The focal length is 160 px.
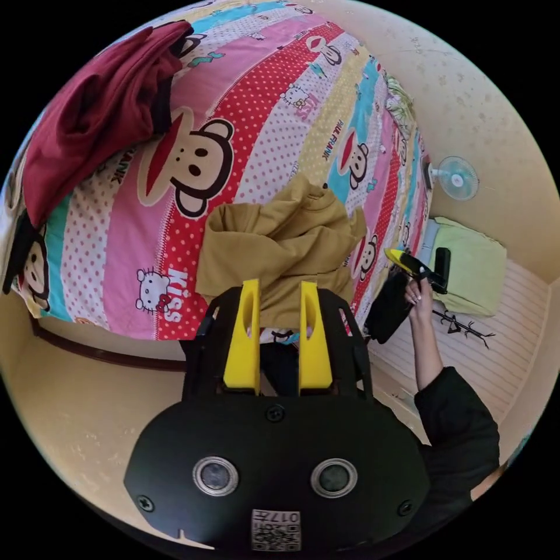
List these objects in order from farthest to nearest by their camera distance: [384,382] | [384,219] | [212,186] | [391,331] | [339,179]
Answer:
[384,382] > [391,331] > [384,219] > [339,179] > [212,186]

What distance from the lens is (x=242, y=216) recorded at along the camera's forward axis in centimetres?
29.2

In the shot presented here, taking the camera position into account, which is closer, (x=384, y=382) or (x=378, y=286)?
(x=378, y=286)

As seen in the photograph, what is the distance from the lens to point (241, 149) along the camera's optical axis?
0.826ft

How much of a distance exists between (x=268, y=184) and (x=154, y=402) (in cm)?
114.1

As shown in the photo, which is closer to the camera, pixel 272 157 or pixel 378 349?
pixel 272 157

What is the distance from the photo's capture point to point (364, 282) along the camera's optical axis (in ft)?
2.205

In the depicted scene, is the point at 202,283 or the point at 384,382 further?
the point at 384,382

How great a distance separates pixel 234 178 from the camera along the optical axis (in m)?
0.271

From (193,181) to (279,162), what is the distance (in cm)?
18.7

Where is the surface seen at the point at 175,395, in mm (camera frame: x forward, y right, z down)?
(727, -630, 651)

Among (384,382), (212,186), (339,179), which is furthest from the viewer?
(384,382)

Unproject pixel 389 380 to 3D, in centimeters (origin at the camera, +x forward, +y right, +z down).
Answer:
(181.5, 154.2, 134.2)

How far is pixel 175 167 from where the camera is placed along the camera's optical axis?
0.211 m

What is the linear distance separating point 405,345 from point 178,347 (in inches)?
108.30

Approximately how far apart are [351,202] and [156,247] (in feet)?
1.825

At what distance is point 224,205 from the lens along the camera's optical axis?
0.895 feet

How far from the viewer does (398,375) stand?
1866 millimetres

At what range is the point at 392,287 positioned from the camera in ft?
2.552

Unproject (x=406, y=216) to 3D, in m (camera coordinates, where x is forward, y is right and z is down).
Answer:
(0.746, 0.726, -0.404)

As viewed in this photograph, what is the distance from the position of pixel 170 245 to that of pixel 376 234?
28.40 inches

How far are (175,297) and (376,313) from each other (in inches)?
34.45

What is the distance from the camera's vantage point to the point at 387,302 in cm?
76.7
